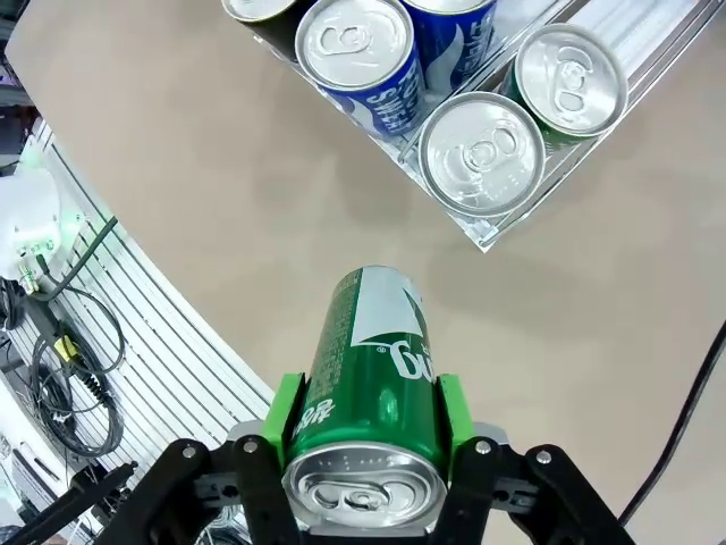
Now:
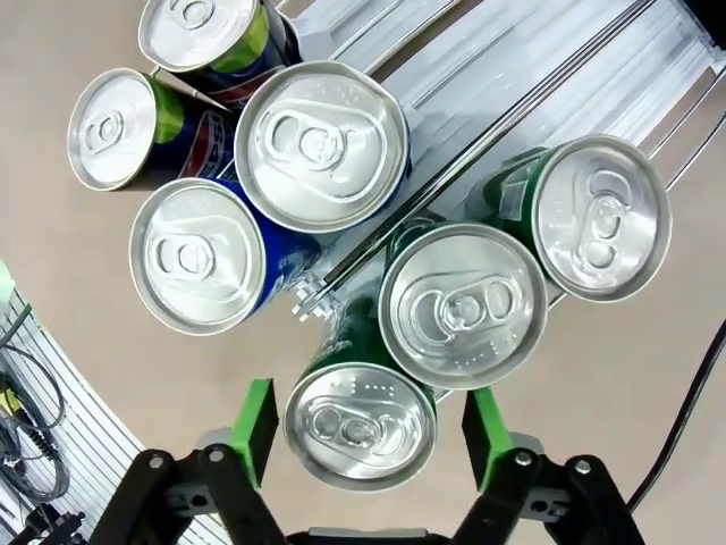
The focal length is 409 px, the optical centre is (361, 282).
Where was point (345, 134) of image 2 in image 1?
out of view
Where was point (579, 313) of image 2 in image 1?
[633, 181]
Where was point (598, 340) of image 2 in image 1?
[652, 207]
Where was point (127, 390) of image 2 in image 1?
[213, 281]
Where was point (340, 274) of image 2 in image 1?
hidden
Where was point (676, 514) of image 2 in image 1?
out of view
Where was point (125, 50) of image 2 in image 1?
out of view
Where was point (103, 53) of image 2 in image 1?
out of view
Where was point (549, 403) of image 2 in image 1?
[618, 267]
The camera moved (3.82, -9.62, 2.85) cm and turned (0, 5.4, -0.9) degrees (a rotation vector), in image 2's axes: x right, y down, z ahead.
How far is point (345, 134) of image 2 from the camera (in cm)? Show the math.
Match in image 1: out of view, so can't triangulate
Depth ≈ 11.2 cm
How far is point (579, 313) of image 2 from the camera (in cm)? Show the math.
Match in image 1: (633, 181)
Lens distortion: too large to triangulate
Depth ≈ 25.1 cm
